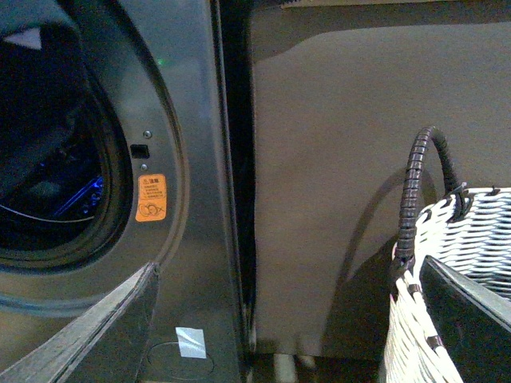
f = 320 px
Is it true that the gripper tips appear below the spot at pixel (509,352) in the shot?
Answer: No.
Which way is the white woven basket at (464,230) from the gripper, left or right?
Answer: It's right for the white woven basket at (464,230).
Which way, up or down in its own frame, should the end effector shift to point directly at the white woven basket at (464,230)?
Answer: It's down.
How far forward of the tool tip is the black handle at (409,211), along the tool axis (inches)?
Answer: 4.0 in from the fingertips.
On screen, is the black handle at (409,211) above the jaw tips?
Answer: Yes.
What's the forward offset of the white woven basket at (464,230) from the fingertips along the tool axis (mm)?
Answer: Around 195 mm forward.
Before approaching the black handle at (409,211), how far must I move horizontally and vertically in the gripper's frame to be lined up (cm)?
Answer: Go 9.4 cm right and 4.5 cm down.
